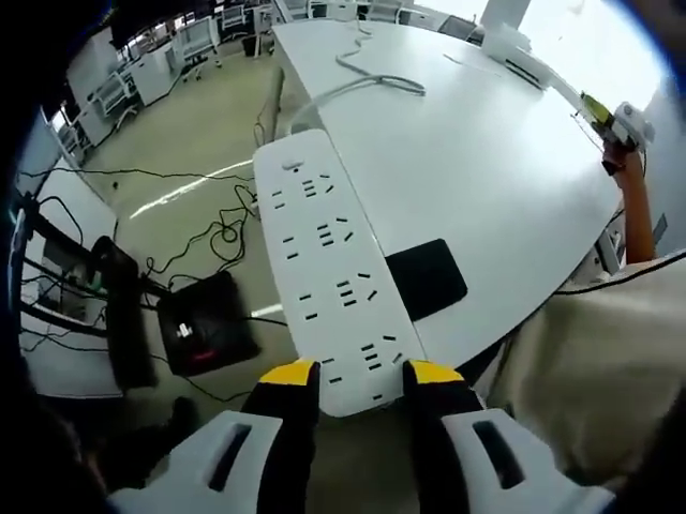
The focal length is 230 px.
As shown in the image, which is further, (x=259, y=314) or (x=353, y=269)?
(x=259, y=314)

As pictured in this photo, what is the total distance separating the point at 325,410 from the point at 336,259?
96 millimetres

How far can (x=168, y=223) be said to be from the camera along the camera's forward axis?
2.966 feet

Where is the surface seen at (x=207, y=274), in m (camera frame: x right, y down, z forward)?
(-0.666, 0.077, 0.842)

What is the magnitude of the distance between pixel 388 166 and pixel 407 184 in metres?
0.026

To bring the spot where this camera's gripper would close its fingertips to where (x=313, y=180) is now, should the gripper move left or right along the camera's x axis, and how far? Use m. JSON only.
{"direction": "left", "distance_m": 0.031}

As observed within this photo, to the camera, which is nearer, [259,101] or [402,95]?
[402,95]

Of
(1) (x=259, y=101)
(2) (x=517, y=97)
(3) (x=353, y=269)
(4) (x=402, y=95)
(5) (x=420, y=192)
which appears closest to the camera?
(3) (x=353, y=269)

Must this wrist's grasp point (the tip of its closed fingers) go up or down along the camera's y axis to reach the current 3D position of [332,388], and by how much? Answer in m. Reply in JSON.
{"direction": "down", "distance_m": 0.027}

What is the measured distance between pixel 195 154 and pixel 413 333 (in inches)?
64.67

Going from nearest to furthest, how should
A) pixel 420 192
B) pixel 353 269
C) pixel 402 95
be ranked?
pixel 353 269
pixel 420 192
pixel 402 95

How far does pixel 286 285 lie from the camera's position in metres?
0.138

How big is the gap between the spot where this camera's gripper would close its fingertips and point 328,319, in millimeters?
21

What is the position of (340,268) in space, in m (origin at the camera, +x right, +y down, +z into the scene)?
(-0.010, 0.007, 0.142)

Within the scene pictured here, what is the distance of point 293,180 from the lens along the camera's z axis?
0.541ft

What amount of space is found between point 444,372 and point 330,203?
0.129 metres

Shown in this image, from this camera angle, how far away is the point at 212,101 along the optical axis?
137.1cm

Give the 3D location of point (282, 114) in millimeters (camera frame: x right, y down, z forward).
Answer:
(-498, -961, 1226)

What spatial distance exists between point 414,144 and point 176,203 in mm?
1329

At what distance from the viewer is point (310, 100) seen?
23.6cm

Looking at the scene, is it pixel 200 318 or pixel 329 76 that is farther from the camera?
pixel 200 318

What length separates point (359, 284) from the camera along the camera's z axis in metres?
0.139

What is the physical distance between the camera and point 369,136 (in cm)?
21.0

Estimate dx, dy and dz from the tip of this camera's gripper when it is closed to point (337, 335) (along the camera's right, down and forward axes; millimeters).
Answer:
(-9, -4, 4)

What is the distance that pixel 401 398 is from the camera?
117 millimetres

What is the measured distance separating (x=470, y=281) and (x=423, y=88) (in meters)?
0.304

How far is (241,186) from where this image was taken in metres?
1.017
